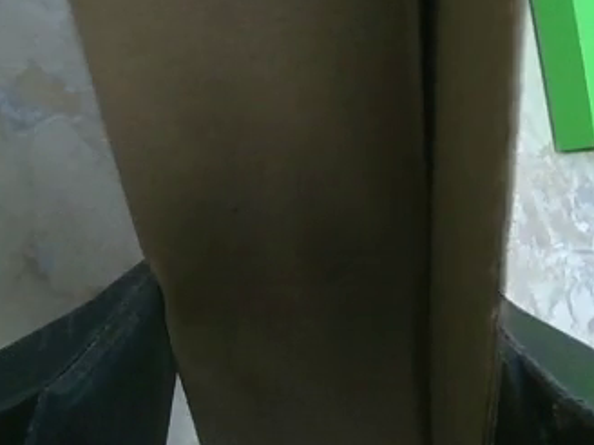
(1) Could you estimate how far the spot at pixel 205,189 is from the camera? Answer in a sentence.
Solution: The distance from the camera to the spot at pixel 205,189 comes out to 4.3 in.
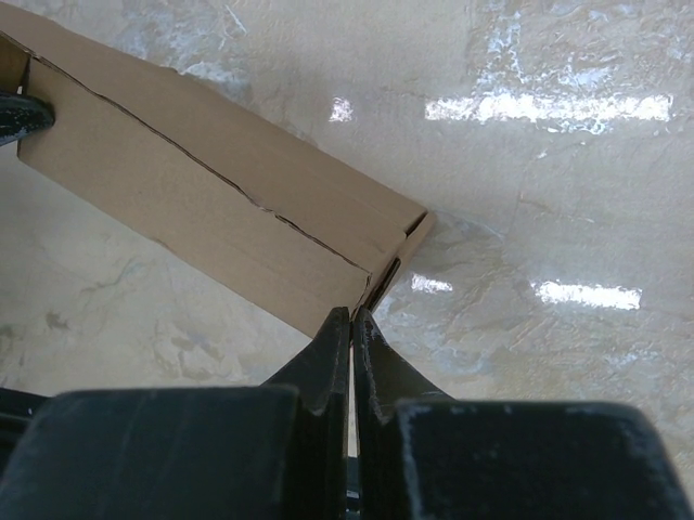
(2) Could you estimate how far the spot at pixel 2,308 is from the camera? Answer in a sentence.
Solution: The distance from the camera to the spot at pixel 2,308 comes out to 13.8 in.
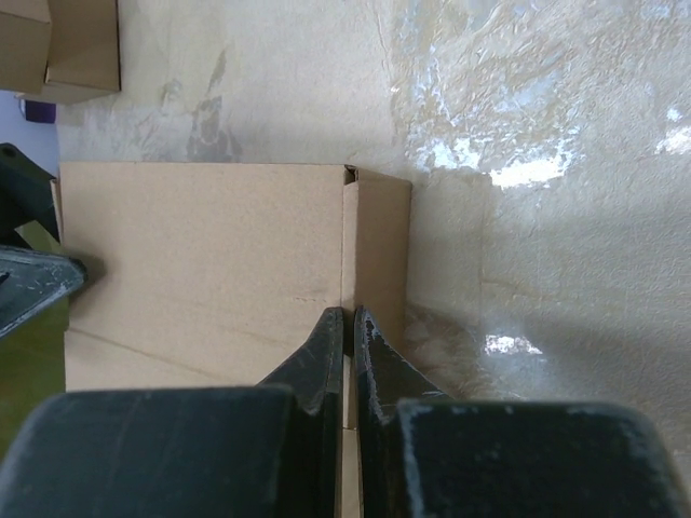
(3) Could you estimate how far the spot at pixel 44,62 is from the camera? Answer in a sentence.
Solution: The distance from the camera to the spot at pixel 44,62 comes out to 15.0 in.
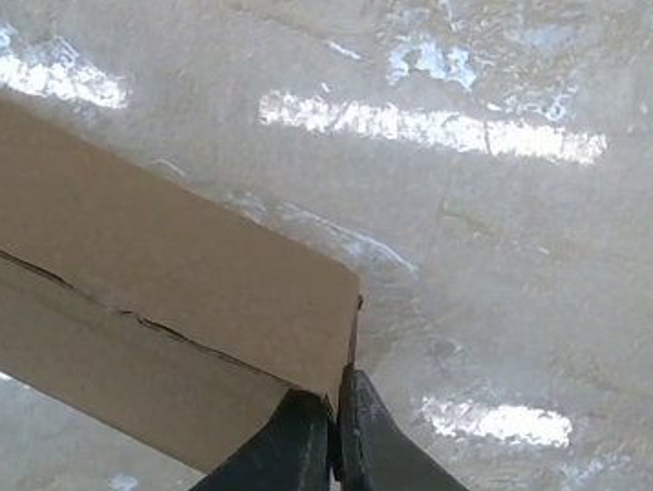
(4) Could you estimate how far the spot at pixel 460,105 is from the camera? Answer in a sentence.
Solution: The distance from the camera to the spot at pixel 460,105 comes out to 9.6 in.
